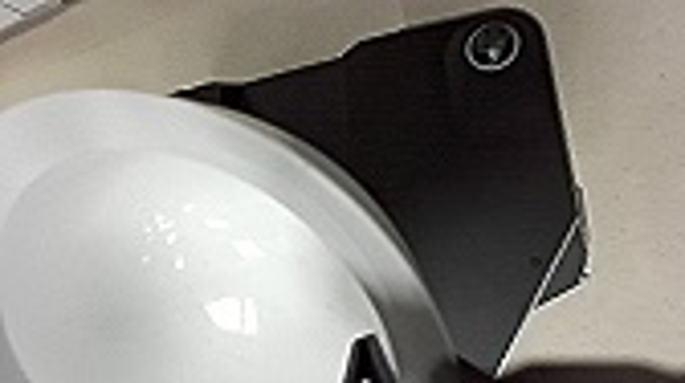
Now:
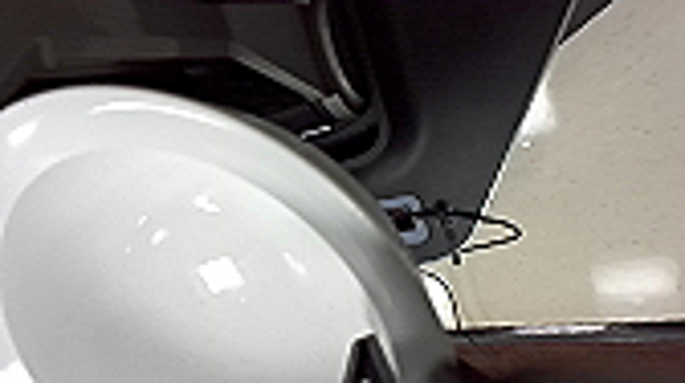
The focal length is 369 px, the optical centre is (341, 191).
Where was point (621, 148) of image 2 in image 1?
out of view
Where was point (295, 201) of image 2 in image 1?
moved
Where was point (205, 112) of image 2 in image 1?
moved
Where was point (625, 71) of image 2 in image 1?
[593, 331]
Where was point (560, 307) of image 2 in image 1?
out of view
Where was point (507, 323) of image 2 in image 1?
out of view
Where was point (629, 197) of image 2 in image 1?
out of view
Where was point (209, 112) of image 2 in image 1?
moved
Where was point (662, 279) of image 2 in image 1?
out of view
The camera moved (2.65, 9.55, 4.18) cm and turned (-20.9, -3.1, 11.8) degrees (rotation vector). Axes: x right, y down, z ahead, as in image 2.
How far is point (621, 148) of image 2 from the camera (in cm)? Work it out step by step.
Match in image 1: out of view, so can't triangulate
Depth by eye: about 58.0 cm
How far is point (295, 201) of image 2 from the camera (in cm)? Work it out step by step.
Match in image 1: it moved, so can't triangulate
Depth by eye: about 10.8 cm
